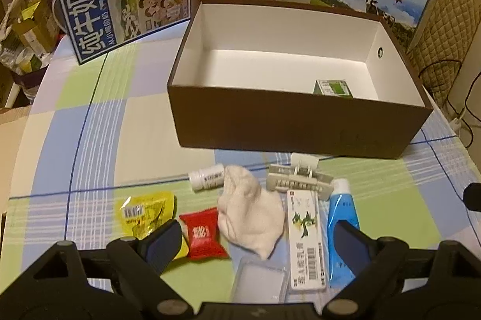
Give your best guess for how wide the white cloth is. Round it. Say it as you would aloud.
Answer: Three inches
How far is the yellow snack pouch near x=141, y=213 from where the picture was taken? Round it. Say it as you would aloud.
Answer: Thirteen inches
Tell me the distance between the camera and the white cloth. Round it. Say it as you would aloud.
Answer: Thirteen inches
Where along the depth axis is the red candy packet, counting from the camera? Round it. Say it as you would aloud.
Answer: Thirteen inches
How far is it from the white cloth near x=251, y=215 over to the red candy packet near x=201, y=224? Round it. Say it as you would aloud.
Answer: Two inches
